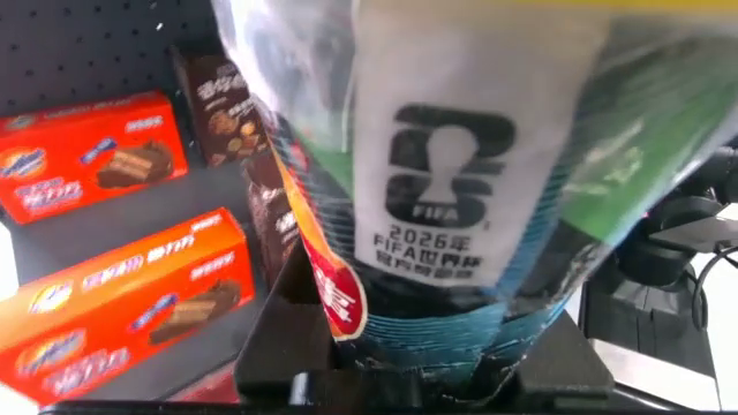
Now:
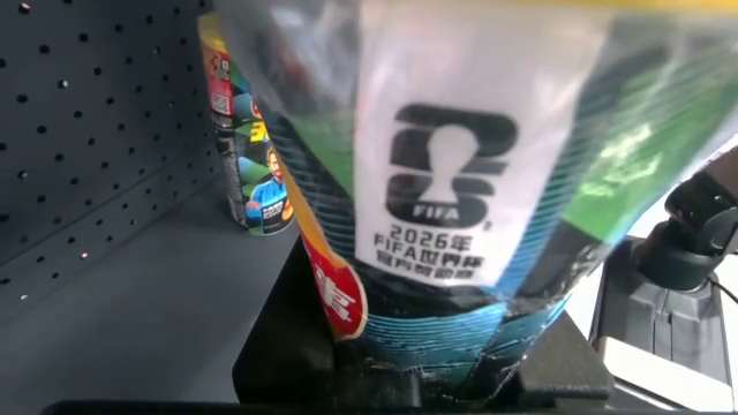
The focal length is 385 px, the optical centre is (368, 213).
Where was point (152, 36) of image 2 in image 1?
out of view
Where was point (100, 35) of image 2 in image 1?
out of view
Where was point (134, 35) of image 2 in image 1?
out of view
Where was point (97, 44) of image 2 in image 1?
out of view
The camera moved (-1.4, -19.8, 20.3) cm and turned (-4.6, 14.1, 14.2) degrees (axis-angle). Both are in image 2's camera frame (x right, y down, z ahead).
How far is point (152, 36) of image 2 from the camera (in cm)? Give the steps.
Same point in image 1: out of view, so can't triangulate
Depth by eye ≈ 28.2 cm
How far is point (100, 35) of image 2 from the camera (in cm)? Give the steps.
Same point in image 1: out of view, so can't triangulate
Depth by eye ≈ 24.8 cm
